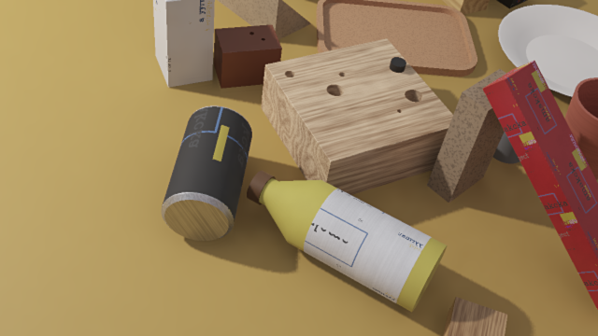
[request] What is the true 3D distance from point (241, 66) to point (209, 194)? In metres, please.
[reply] 0.224
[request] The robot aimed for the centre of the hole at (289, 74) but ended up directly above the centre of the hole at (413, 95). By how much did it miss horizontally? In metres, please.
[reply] 0.132
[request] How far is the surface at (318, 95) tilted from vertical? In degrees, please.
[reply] 90
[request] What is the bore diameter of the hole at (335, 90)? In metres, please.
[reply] 0.019
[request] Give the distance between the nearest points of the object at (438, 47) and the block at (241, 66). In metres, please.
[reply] 0.064
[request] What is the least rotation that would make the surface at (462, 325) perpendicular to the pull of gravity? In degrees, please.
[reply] 0
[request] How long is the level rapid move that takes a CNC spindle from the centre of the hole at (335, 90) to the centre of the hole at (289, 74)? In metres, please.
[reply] 0.051
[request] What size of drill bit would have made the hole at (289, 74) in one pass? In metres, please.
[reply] 0.011
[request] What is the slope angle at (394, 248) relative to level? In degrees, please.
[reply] 23
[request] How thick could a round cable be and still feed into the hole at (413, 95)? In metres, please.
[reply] 0.019
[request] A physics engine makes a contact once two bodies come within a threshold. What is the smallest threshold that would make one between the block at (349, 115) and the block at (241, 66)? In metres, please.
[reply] 0.033
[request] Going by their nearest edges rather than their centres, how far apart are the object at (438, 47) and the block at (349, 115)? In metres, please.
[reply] 0.019
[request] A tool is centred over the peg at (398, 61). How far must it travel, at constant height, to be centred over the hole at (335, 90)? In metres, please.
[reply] 0.083
